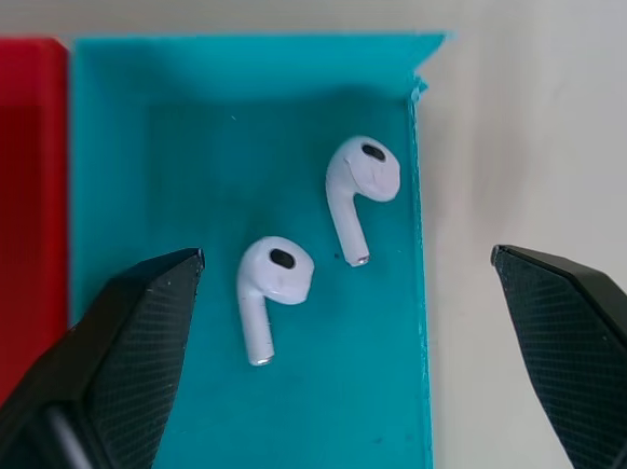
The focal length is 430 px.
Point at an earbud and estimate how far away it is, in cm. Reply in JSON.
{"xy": [275, 270], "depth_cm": 11.8}
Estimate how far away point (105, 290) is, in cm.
7.2
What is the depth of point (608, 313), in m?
0.066
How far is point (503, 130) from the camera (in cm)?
14.5
